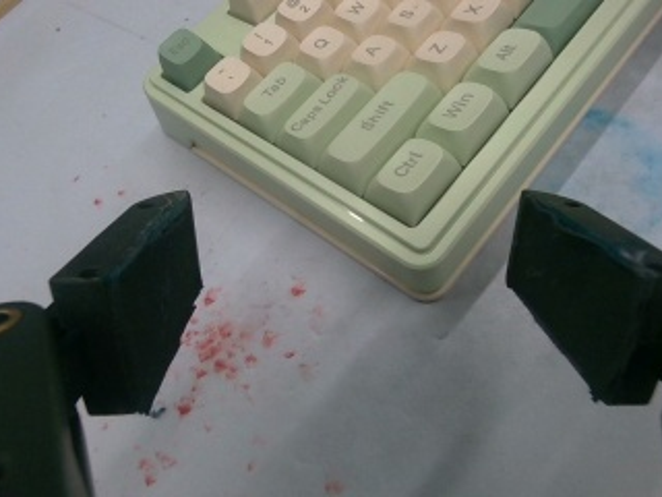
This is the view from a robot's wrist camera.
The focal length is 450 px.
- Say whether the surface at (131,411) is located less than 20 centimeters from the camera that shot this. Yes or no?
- yes
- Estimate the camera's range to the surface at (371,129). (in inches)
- 5.1 inches
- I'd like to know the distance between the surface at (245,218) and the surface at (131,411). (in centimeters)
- 9.8 centimeters
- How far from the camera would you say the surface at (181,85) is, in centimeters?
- 16.8 centimeters
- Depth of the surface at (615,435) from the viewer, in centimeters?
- 10.4 centimeters
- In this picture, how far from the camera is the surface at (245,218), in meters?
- 0.168 meters
